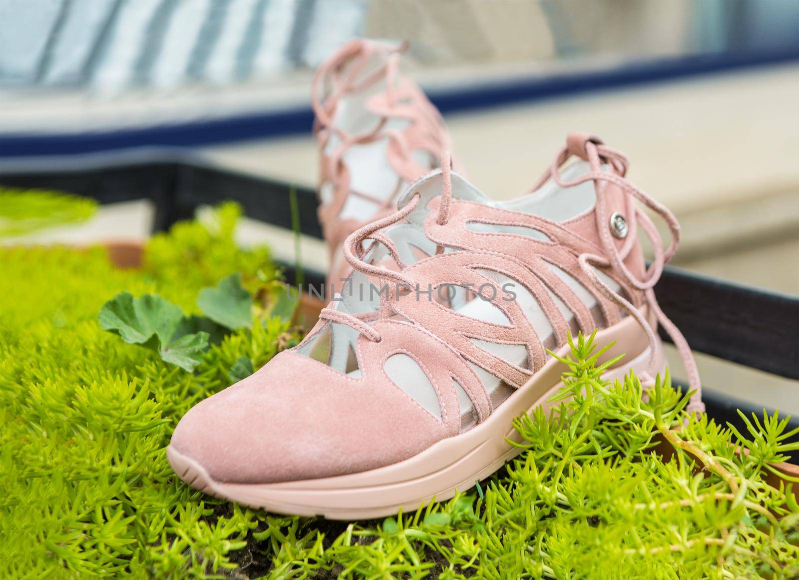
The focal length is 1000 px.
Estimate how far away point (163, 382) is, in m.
0.474
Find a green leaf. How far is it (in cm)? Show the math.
Location: (140, 318)
Edges: (98, 314), (180, 321)
Size in pixels = sqrt((180 - 98)**2 + (321 - 314)**2) = 82 px
Actual size ~ 4.0 cm
Distance from the camera = focal length * actual size / size in pixels = 1000 * 4.0 / 82 = 48.8 cm
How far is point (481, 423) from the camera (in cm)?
44.5
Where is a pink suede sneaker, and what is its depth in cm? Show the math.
Location: (439, 349)
Edges: (211, 493), (654, 201)
Size in pixels = sqrt((654 - 211)**2 + (493 - 201)**2) = 531 px
Actual size ~ 23.8 cm
Distance from the camera = focal length * actual size / size in pixels = 1000 * 23.8 / 531 = 44.8 cm
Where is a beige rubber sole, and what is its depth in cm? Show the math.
Location: (410, 472)
Edges: (190, 484), (661, 364)
Size in pixels = sqrt((661 - 190)**2 + (484 - 364)**2) = 486 px
Actual size ~ 20.4 cm
Distance from the camera = focal length * actual size / size in pixels = 1000 * 20.4 / 486 = 42.0 cm
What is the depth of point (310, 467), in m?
0.405
